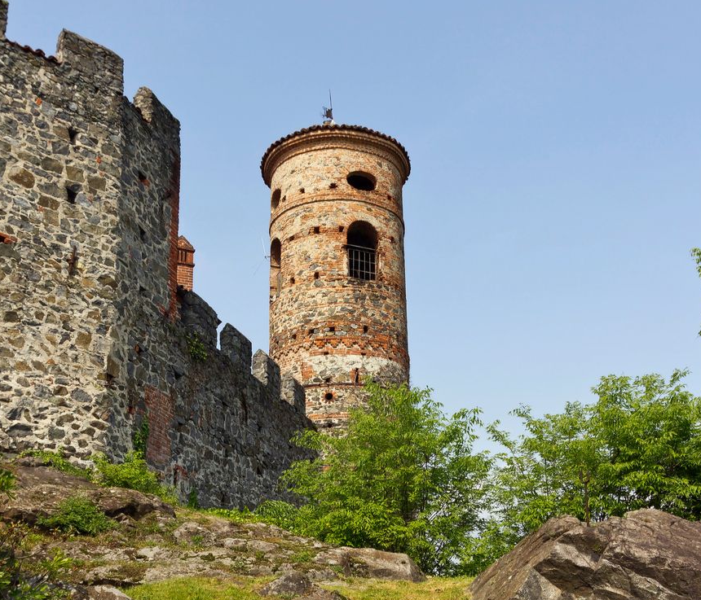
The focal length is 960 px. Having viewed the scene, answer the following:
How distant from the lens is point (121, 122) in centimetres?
1647

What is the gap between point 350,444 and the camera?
18.5 meters

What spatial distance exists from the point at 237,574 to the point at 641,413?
891cm

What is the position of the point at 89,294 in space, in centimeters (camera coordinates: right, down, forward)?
(-409, -9, 1504)

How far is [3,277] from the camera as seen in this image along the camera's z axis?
554 inches

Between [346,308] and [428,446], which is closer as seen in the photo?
[428,446]

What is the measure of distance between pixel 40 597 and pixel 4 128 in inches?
341

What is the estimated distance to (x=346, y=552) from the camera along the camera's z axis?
1331 centimetres

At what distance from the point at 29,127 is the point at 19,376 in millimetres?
4046

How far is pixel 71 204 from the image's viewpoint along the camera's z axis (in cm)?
1530

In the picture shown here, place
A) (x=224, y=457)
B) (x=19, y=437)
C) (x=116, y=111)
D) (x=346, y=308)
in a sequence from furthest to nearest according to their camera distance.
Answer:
1. (x=346, y=308)
2. (x=224, y=457)
3. (x=116, y=111)
4. (x=19, y=437)

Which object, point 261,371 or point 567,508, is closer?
point 567,508

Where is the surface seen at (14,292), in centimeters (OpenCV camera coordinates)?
(-494, -11, 1412)

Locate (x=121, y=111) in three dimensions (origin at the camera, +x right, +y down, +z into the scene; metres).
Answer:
(-3.94, -3.24, 16.53)

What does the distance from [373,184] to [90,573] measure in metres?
19.8

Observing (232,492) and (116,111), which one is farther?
(232,492)

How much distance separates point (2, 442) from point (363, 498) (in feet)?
21.9

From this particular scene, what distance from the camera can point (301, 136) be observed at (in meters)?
28.8

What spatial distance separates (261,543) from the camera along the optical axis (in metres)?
13.1

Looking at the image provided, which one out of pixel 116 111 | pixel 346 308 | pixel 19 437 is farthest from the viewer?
pixel 346 308

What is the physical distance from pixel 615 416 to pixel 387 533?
476 cm

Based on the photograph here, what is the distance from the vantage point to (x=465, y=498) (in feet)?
57.4

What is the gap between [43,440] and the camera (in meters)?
13.8
